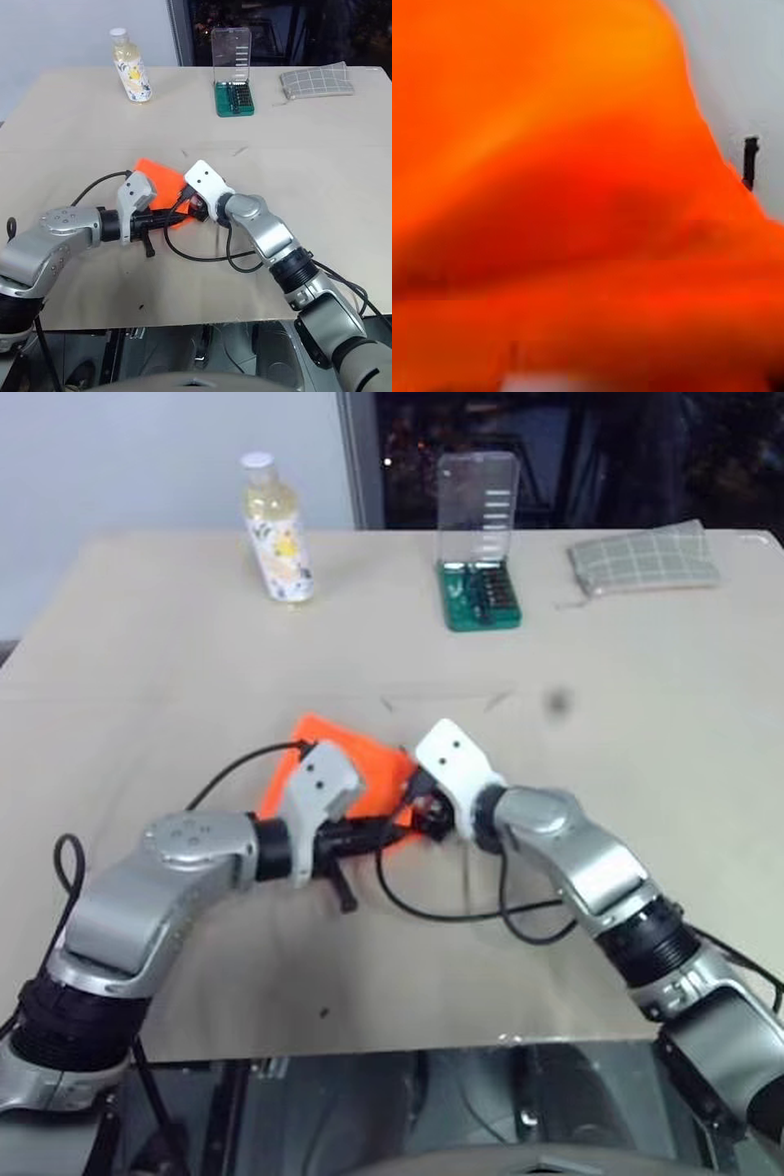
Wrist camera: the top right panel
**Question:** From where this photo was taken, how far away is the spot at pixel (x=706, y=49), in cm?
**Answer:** 17.7 cm

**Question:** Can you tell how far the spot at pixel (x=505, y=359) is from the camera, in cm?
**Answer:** 8.7 cm

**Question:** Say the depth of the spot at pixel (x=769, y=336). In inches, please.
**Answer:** 3.3 in

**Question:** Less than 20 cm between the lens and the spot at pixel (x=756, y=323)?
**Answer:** yes

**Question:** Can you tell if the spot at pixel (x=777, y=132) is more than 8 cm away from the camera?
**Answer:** yes

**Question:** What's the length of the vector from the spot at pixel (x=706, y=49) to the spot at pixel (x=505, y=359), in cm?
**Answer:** 13.4 cm

